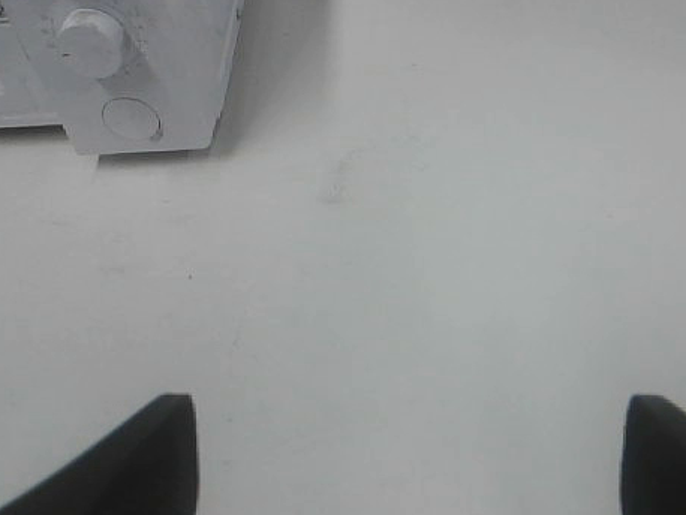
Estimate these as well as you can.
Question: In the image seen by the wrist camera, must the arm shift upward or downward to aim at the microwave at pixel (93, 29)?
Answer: up

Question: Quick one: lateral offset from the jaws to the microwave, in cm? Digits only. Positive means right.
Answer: -17.4

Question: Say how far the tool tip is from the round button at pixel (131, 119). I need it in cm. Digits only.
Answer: 43.7

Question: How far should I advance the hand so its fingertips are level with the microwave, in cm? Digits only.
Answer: 34.8

